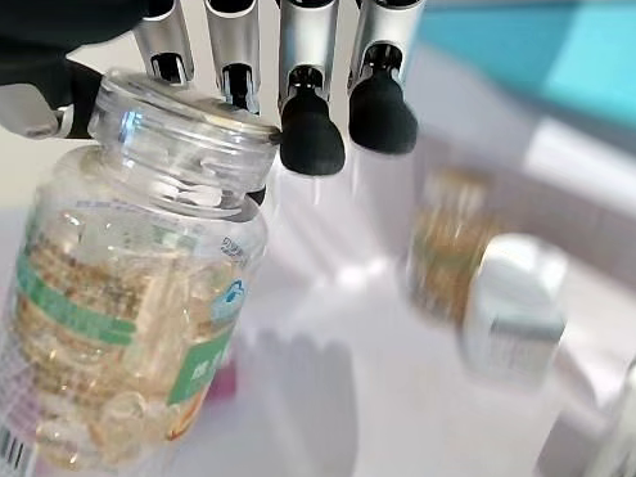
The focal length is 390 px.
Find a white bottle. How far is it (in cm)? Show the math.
Pixel: (515, 322)
Opposite edges: (502, 380), (533, 236)
Size in pixels = √((533 - 502)² + (380 - 236)²) = 147 px
Physical size ≈ 8.1 cm
Distance from the camera = focal length × physical size / size in pixels = 390 × 8.1 / 147 = 21.5 cm
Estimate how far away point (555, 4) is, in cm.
17.2
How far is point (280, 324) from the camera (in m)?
0.239
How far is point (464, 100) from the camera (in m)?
0.238
